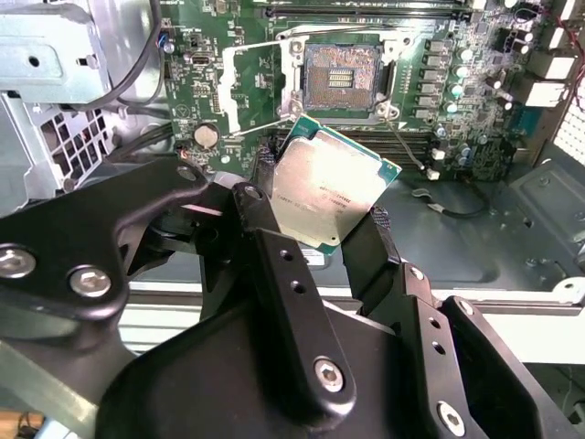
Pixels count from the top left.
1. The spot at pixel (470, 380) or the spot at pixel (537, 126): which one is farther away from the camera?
spot at pixel (537, 126)
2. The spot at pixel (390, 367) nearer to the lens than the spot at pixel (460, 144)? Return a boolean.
true
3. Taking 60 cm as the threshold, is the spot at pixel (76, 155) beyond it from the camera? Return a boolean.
false
